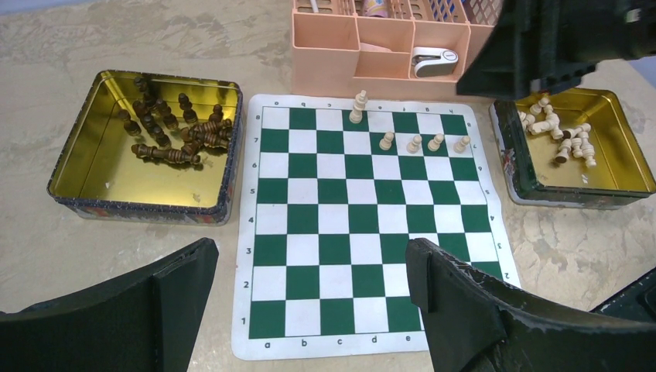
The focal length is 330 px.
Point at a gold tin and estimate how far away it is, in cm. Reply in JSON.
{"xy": [117, 186], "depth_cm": 38.7}
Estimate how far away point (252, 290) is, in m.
0.36
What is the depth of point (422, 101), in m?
0.50
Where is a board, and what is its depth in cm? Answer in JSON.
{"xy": [343, 198], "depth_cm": 41.6}
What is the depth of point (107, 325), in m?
0.07
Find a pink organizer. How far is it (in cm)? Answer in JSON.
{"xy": [336, 69], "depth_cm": 43.6}
